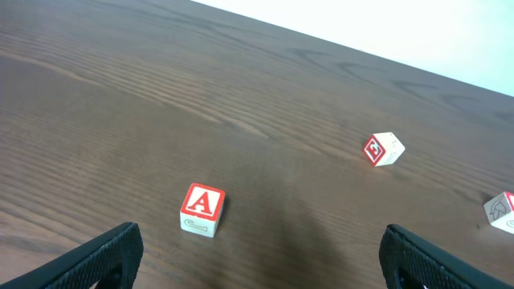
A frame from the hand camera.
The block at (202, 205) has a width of 32 mm.
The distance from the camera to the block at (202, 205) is 212 mm.
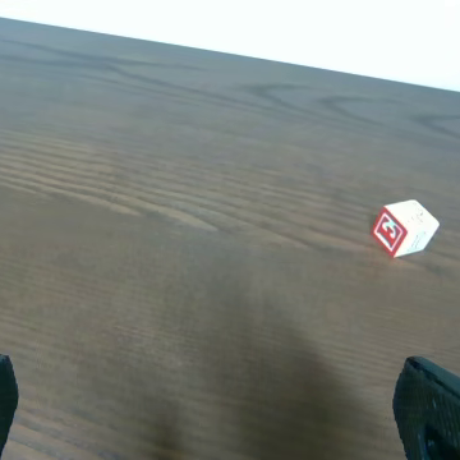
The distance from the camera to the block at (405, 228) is 300 mm.
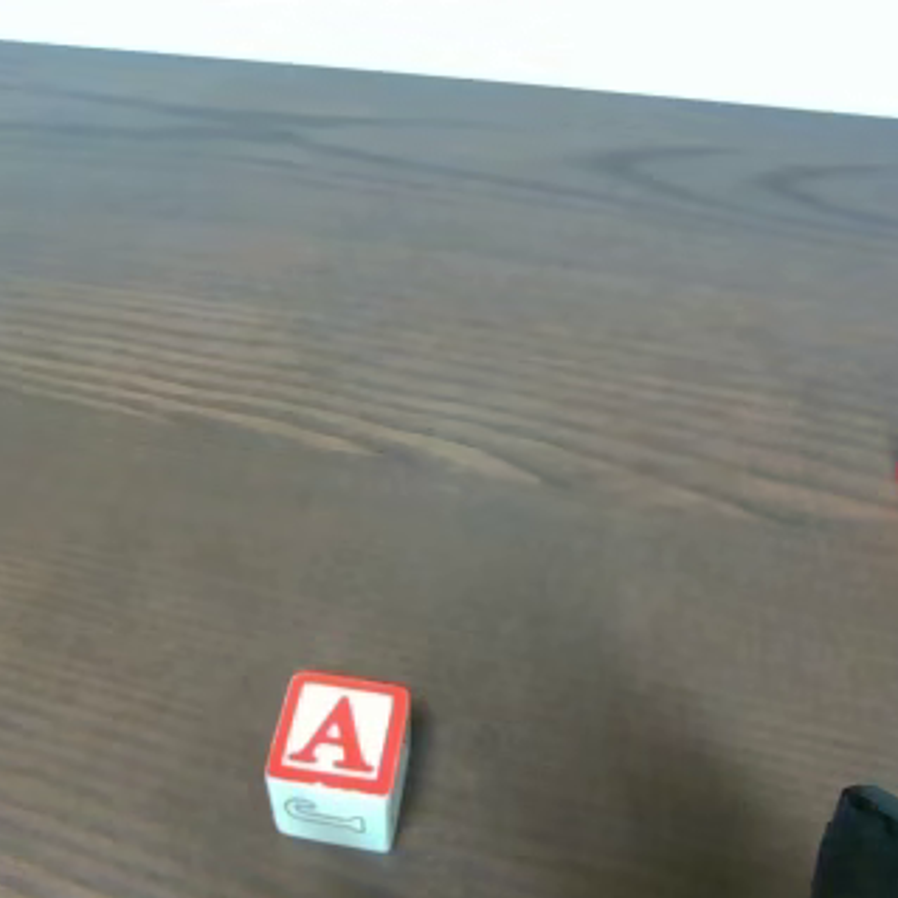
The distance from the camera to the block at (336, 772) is 212 mm.
